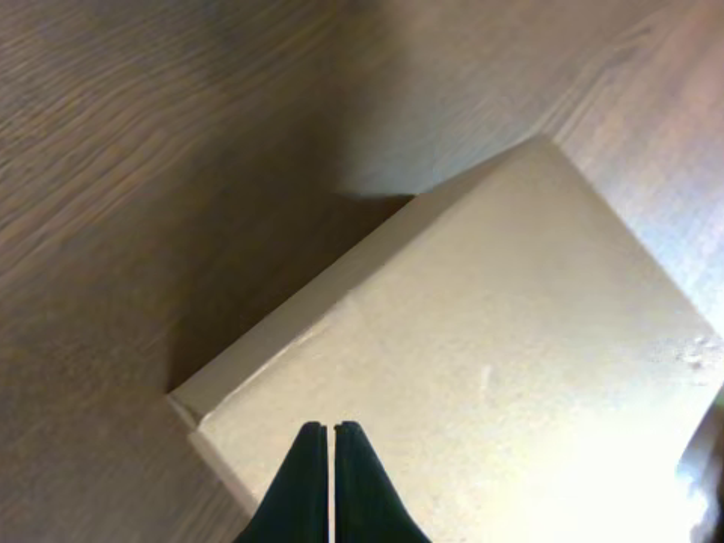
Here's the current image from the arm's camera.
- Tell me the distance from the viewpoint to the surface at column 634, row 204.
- About 16.5 in from the camera.
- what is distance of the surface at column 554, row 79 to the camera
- About 15.5 in from the camera.
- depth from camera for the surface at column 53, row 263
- That's 8.5 in.
